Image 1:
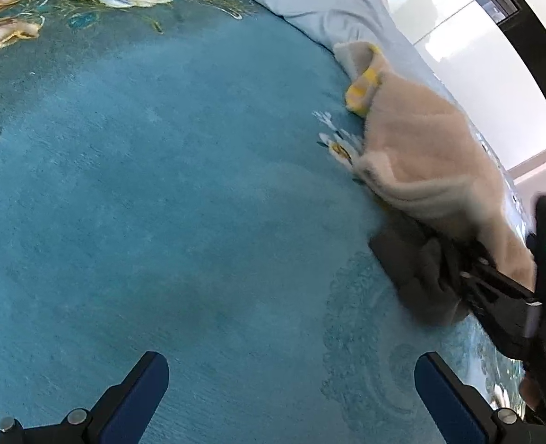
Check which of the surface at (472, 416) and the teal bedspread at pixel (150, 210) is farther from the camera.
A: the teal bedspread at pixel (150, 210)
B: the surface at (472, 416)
A
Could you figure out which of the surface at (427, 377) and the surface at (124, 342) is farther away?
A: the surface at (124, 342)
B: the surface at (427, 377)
A
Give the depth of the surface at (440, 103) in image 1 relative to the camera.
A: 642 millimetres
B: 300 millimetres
B
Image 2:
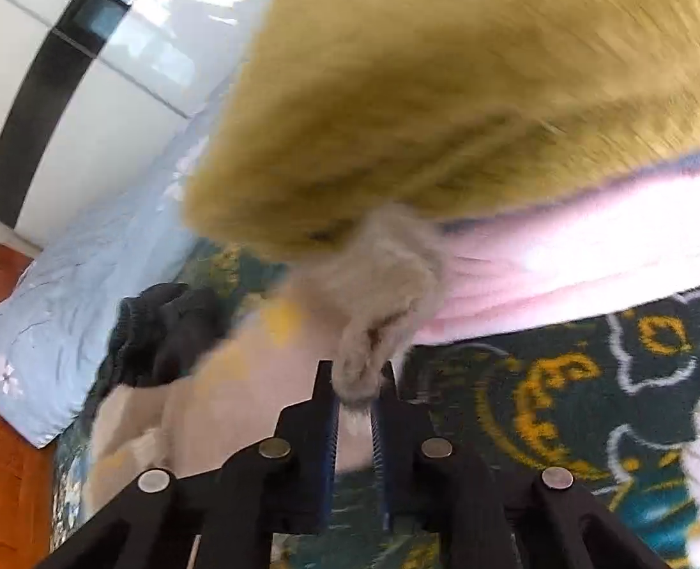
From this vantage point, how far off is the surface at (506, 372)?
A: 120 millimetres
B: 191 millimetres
B
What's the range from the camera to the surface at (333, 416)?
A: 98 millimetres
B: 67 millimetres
A
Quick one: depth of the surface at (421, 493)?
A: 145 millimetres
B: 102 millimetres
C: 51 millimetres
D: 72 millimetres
D
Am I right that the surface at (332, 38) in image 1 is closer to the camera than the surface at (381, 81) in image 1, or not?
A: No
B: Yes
A
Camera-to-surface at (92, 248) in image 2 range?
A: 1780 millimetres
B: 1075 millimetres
B
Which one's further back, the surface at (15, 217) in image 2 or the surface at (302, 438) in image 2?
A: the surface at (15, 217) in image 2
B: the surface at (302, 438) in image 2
A
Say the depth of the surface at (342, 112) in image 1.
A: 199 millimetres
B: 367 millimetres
B
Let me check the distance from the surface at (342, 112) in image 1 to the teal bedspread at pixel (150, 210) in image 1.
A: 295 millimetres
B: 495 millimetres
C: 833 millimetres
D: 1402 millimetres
A
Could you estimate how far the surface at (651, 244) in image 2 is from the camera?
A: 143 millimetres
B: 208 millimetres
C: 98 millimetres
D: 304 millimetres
A
